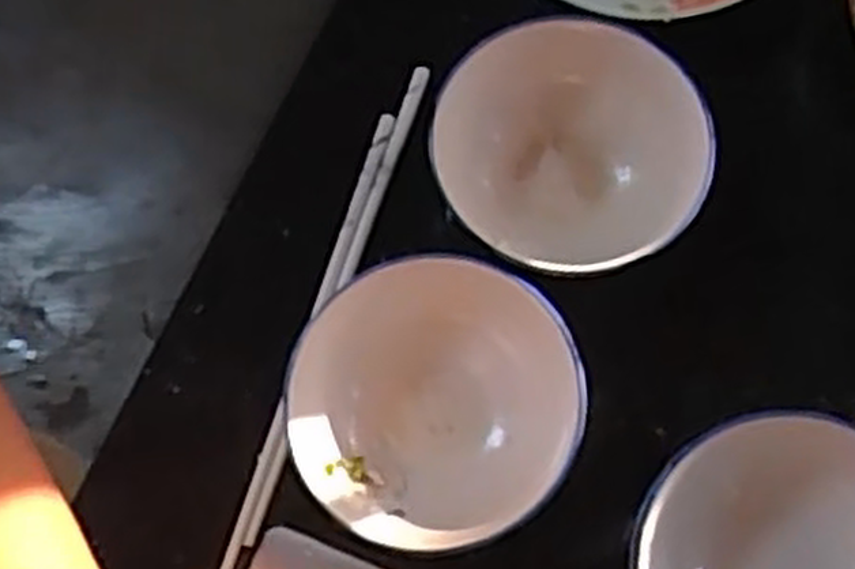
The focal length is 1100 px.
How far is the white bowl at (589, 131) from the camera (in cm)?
52.0
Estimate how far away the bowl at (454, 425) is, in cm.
48.5
